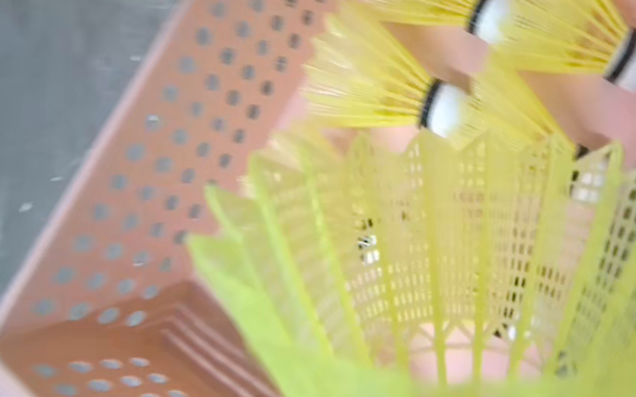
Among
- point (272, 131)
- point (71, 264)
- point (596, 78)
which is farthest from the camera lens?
point (272, 131)

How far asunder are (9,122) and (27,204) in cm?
6.8

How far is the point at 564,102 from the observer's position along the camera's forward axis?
0.245m

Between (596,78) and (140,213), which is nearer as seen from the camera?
(596,78)

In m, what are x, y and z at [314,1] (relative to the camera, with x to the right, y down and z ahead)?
(0.001, -0.106, 0.307)

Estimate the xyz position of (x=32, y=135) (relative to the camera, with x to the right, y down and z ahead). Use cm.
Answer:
(-18.9, -4.1, 42.4)

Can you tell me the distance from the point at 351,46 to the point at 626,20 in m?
0.142

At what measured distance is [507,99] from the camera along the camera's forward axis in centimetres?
22.6

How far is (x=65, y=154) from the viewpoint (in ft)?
1.324

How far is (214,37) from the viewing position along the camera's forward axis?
27.4 centimetres

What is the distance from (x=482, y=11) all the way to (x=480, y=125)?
0.202 ft

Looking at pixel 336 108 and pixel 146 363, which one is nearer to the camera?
pixel 336 108

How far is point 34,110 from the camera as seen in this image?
0.431 meters

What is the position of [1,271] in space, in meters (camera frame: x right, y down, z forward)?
(-0.194, 0.044, 0.398)

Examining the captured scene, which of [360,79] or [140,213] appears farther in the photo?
[140,213]

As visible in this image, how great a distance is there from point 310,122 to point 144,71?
89 millimetres

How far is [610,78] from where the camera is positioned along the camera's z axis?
0.223m

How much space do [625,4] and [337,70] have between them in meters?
0.149

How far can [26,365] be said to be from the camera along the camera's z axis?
258mm

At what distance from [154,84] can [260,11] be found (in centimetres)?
6.5

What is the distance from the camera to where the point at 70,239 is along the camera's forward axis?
26.6cm

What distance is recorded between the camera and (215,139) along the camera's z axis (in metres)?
0.299

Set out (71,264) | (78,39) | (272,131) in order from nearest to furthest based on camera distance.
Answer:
(71,264) → (272,131) → (78,39)
